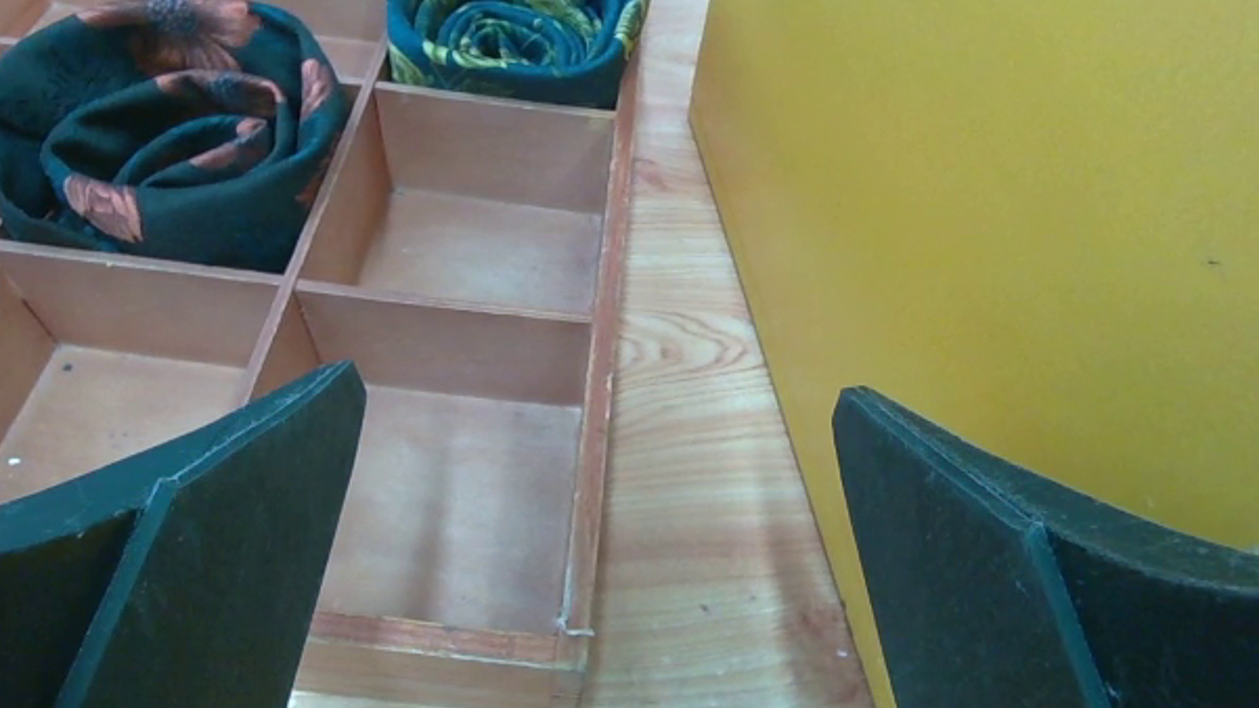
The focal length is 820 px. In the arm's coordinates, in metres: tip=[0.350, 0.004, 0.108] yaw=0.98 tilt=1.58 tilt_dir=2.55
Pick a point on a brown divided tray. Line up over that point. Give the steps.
Brown divided tray: pixel (455, 264)
Where the gripper would land: (585, 506)
Error right in the image ≈ -0.046 m
Error up in the image ≈ 0.109 m
Image right, in the arm's axes = (cos(yaw), sin(yaw)) = (cos(0.98), sin(0.98)) = (0.557, 0.830)
Image up, in the arm's axes = (-sin(yaw), cos(yaw)) = (-0.830, 0.557)
Move = error right · image right + error up · image up = -0.046 · (0.557, 0.830) + 0.109 · (-0.830, 0.557) = (-0.116, 0.023) m
Target = tip + move = (0.350, 0.004) + (-0.116, 0.023) = (0.234, 0.027) m
Length of the move = √((-0.116)² + 0.023²) = 0.118 m
Lined up before moving (within 0.02 m)? 0.118 ≥ 0.02, so no
